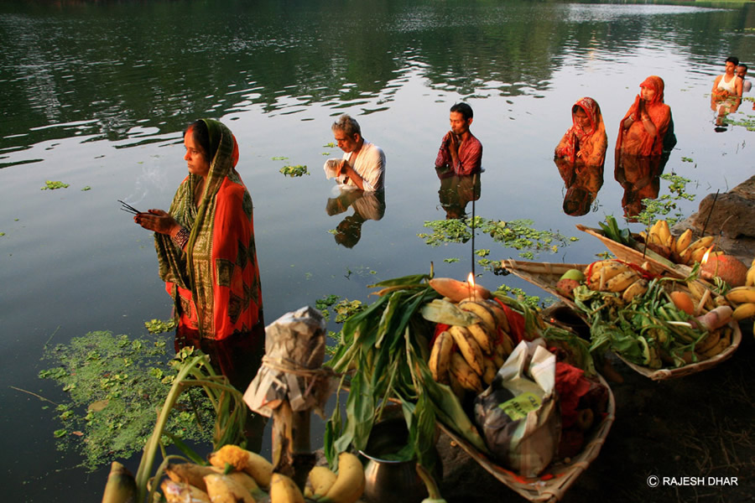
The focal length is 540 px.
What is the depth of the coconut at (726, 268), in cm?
400.0
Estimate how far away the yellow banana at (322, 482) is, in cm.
184.0
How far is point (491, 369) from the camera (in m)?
2.557
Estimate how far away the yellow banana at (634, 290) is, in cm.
368.9
